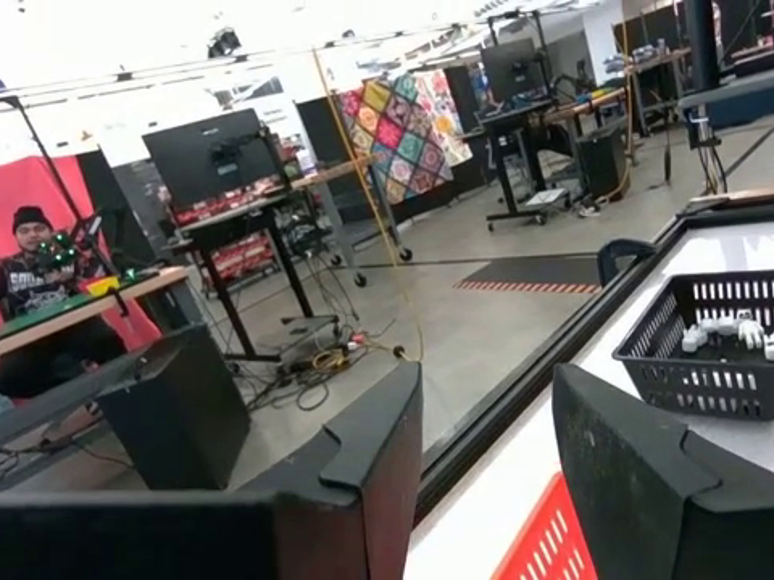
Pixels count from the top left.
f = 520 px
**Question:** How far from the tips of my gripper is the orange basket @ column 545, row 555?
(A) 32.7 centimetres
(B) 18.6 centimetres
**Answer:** B

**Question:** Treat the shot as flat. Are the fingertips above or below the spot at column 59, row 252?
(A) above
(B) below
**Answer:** B

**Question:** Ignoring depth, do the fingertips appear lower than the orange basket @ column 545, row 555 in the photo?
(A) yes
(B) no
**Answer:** B

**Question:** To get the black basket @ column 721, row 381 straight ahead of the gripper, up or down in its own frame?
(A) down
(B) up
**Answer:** A

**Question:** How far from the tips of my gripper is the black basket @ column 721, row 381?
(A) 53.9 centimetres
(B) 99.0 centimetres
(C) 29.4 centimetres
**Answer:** C

